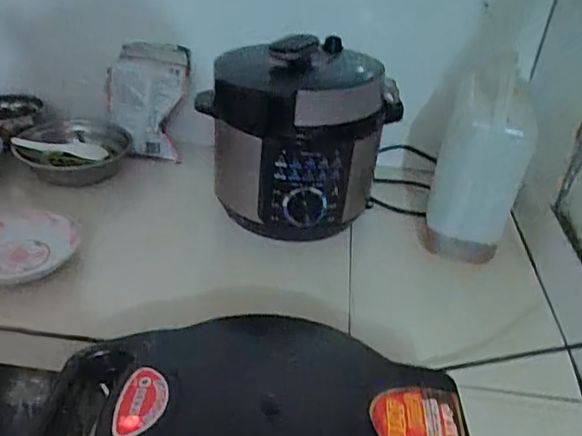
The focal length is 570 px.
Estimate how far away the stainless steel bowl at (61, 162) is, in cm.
104.9
